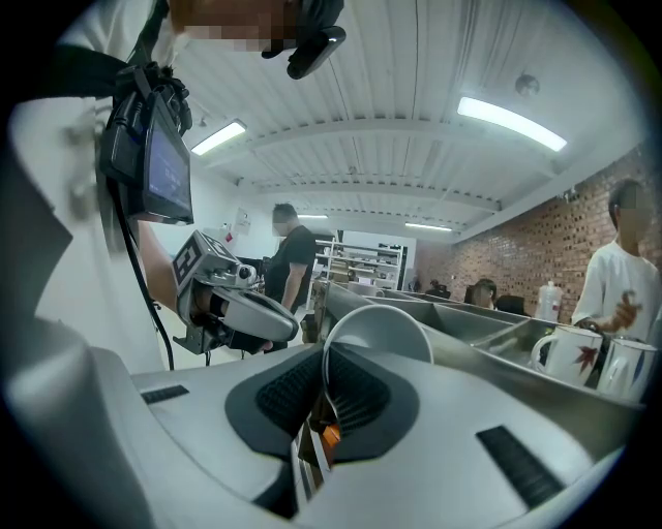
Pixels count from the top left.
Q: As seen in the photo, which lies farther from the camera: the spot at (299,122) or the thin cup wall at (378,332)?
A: The spot at (299,122).
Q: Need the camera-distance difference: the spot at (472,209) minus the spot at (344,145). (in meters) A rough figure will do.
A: 0.4 m.
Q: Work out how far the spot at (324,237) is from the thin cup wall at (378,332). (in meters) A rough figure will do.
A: 4.0 m.
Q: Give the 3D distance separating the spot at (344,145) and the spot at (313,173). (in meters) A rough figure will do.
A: 1.0 m.
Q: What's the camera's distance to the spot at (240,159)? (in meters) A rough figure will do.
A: 2.3 m.
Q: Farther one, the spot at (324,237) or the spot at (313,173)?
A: The spot at (324,237).
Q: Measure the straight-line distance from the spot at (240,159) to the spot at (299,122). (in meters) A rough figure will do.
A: 1.5 m.
